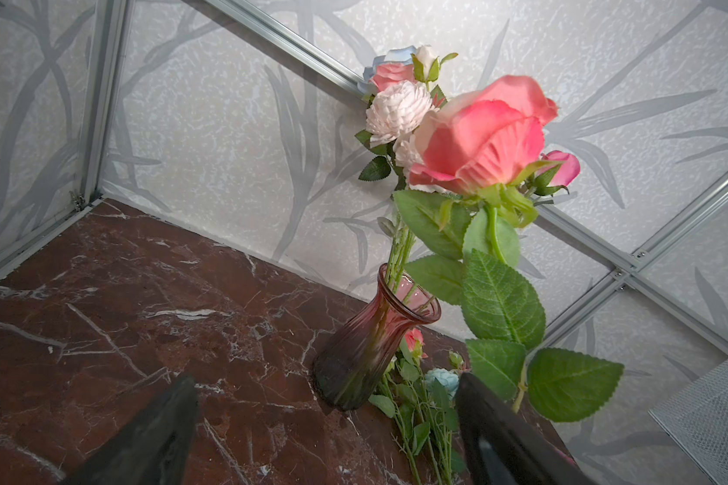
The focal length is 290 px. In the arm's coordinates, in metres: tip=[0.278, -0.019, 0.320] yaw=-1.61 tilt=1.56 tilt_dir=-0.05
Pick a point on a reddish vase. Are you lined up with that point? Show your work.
Reddish vase: pixel (351, 362)
Going straight down, the gripper lands: below the picture
Gap right in the picture ~ 0.172 m
Gap up in the picture ~ 0.238 m
Picture right, in the arm's axes = (cos(yaw), sin(yaw)) = (cos(-1.61), sin(-1.61)) = (-0.039, -0.999)
Picture up, in the arm's axes = (-sin(yaw), cos(yaw)) = (0.999, -0.039)
Move = gap right * picture right + gap up * picture up = 0.172 * (-0.039, -0.999) + 0.238 * (0.999, -0.039) = (0.231, -0.181) m
Target = tip + move = (0.278, -0.019) + (0.231, -0.181) = (0.509, -0.200) m
Length of the move = sqrt(0.231**2 + (-0.181)**2) = 0.293 m
Lined up (within 0.02 m)? 0.293 >= 0.02, so no
